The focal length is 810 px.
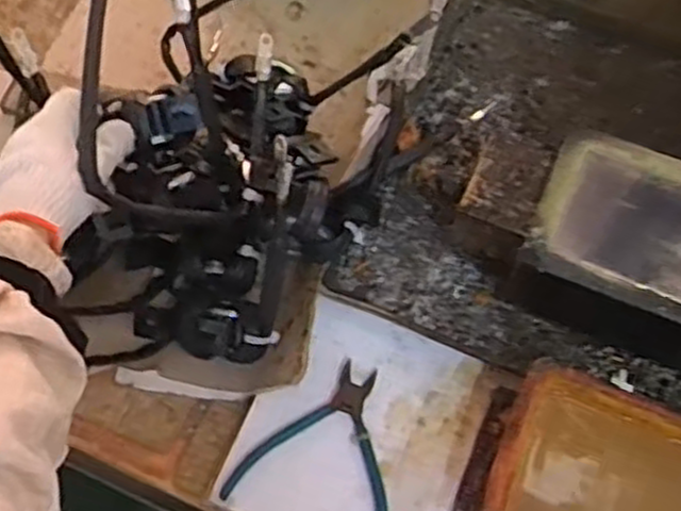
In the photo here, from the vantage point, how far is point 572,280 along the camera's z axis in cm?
61.2

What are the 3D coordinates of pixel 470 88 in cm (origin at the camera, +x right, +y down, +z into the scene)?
(12.6, -16.0, 79.5)

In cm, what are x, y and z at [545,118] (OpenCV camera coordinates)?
(19.6, -12.9, 78.3)

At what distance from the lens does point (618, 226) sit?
25.02 inches

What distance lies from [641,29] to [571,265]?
1.204 ft

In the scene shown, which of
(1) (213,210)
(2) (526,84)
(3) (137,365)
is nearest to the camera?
(1) (213,210)

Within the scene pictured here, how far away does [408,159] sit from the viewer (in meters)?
0.698

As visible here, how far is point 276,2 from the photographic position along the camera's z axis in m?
0.867

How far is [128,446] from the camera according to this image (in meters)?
0.644

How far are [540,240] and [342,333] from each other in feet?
0.577

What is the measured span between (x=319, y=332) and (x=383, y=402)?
78 millimetres

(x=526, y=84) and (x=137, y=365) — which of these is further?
(x=526, y=84)

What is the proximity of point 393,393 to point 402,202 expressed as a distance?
7.29 inches

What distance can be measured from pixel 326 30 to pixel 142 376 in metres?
0.403

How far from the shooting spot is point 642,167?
658 millimetres

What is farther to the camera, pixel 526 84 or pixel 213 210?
pixel 526 84

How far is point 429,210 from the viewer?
2.400 feet

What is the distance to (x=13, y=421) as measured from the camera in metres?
0.379

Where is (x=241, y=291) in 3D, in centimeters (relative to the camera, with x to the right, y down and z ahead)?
(-8.2, 3.0, 66.9)

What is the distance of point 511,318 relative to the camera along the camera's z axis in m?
0.679

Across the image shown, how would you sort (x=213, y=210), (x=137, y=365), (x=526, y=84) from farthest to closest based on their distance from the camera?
(x=526, y=84) → (x=137, y=365) → (x=213, y=210)

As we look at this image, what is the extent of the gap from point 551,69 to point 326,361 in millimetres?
371
